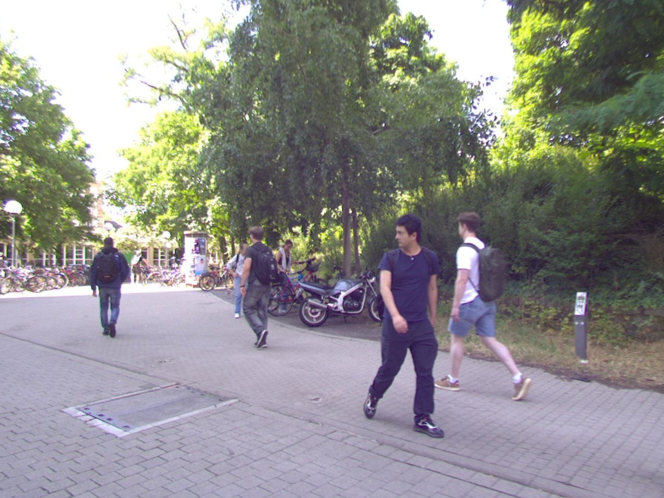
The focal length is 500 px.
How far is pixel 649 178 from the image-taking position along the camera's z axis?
7.69m

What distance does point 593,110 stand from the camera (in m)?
5.51

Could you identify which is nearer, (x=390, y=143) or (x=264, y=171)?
(x=390, y=143)

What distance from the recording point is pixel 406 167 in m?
9.82

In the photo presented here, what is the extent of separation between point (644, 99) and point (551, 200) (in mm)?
4164

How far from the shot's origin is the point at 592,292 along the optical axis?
24.9 feet

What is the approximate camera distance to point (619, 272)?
777 cm

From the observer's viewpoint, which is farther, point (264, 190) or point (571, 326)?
point (264, 190)

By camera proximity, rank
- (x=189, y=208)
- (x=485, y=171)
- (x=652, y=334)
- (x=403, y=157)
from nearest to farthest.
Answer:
(x=652, y=334)
(x=485, y=171)
(x=403, y=157)
(x=189, y=208)

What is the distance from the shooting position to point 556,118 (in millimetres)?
5650

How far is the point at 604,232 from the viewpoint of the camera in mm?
7491

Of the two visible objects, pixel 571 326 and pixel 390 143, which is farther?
pixel 390 143

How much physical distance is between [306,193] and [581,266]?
6580mm

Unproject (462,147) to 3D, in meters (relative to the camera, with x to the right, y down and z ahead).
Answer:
(2.54, -1.90, 9.63)

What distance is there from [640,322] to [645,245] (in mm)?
1869

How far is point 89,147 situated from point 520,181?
48.1 metres

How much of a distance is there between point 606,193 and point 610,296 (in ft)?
4.89

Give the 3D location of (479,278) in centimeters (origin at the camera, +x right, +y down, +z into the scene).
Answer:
(144, 28, 485)

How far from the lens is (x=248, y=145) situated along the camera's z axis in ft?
37.1

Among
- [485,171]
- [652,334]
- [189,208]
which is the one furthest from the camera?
[189,208]

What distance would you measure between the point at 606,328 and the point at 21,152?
32.1m

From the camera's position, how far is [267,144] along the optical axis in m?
11.4

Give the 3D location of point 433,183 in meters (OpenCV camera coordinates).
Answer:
(2.56, -1.59, 12.50)
